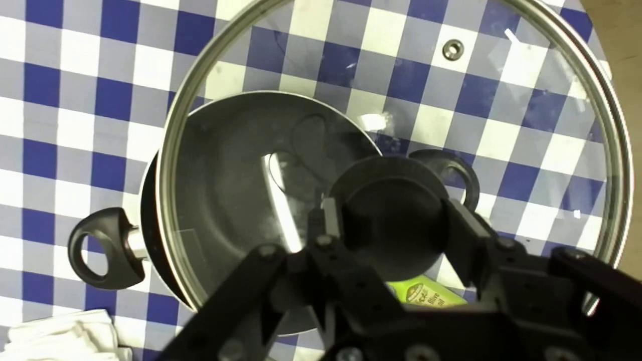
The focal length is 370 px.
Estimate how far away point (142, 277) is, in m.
0.369
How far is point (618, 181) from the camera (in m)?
0.188
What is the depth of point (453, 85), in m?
0.416
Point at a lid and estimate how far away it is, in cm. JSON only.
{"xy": [442, 71], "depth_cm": 41.2}
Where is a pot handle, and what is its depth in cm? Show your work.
Location: (106, 224)
Opposite edges: (93, 214), (112, 289)
Size in the image = √((112 - 93)² + (289 - 214)²) = 77 px
True size ≈ 7.7 cm
Depth = focal length · true size / size in the image = 370 · 7.7 / 77 = 37.0 cm
